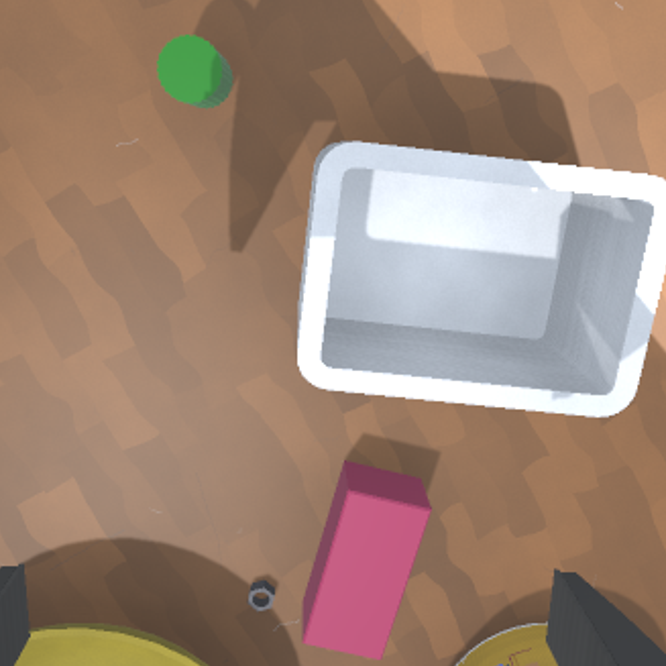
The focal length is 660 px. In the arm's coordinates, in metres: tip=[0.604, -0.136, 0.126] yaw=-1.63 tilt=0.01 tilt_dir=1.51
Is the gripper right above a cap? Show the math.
Cap: pixel (194, 72)
Going straight down, the gripper lands at: (296, 391)
Offset right in the image ≈ -0.031 m
Offset up in the image ≈ 0.108 m
Image right, in the arm's axes = (cos(yaw), sin(yaw)) = (cos(-1.63), sin(-1.63)) = (-0.059, -0.998)
Image up, in the arm's axes = (-sin(yaw), cos(yaw)) = (0.998, -0.059)
Move = offset right × image right + offset up × image up = -0.031 × (-0.059, -0.998) + 0.108 × (0.998, -0.059) = (0.110, 0.025) m
New position = tip + move = (0.604, -0.136) + (0.110, 0.025) = (0.714, -0.111) m
Distance to move = √(0.110² + 0.025²) = 0.113 m
Lined up (within 0.02 m)? 0.113 ≥ 0.02, so no
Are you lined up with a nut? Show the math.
Nut: pixel (257, 601)
Going straight down, the gripper lands at: (296, 391)
Offset right in the image ≈ -0.014 m
Offset up in the image ≈ -0.089 m
Image right, in the arm's axes = (cos(yaw), sin(yaw)) = (cos(-1.63), sin(-1.63)) = (-0.059, -0.998)
Image up, in the arm's axes = (-sin(yaw), cos(yaw)) = (0.998, -0.059)
Move = offset right × image right + offset up × image up = -0.014 × (-0.059, -0.998) + (-0.089) × (0.998, -0.059) = (-0.088, 0.019) m
New position = tip + move = (0.604, -0.136) + (-0.088, 0.019) = (0.516, -0.117) m
Distance to move = √((-0.088)² + 0.019²) = 0.090 m
Lined up (within 0.02 m)? 0.090 ≥ 0.02, so no
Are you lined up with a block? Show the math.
Block: pixel (363, 561)
Going straight down, the gripper lands at: (296, 391)
Offset right in the image ≈ 0.025 m
Offset up in the image ≈ -0.055 m
Image right, in the arm's axes = (cos(yaw), sin(yaw)) = (cos(-1.63), sin(-1.63)) = (-0.059, -0.998)
Image up, in the arm's axes = (-sin(yaw), cos(yaw)) = (0.998, -0.059)
Move = offset right × image right + offset up × image up = 0.025 × (-0.059, -0.998) + (-0.055) × (0.998, -0.059) = (-0.056, -0.022) m
New position = tip + move = (0.604, -0.136) + (-0.056, -0.022) = (0.548, -0.158) m
Distance to move = √((-0.056)² + (-0.022)²) = 0.060 m
Lined up (within 0.02 m)? 0.060 ≥ 0.02, so no
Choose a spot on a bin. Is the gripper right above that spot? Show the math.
Bin: pixel (481, 278)
Going straight down, the gripper lands at: (296, 391)
Offset right in the image ≈ 0.064 m
Offset up in the image ≈ 0.045 m
Image right, in the arm's axes = (cos(yaw), sin(yaw)) = (cos(-1.63), sin(-1.63)) = (-0.059, -0.998)
Image up, in the arm's axes = (-sin(yaw), cos(yaw)) = (0.998, -0.059)
Move = offset right × image right + offset up × image up = 0.064 × (-0.059, -0.998) + 0.045 × (0.998, -0.059) = (0.041, -0.067) m
New position = tip + move = (0.604, -0.136) + (0.041, -0.067) = (0.645, -0.203) m
Distance to move = √(0.041² + (-0.067)²) = 0.079 m
Lined up (within 0.02 m)? 0.079 ≥ 0.02, so no
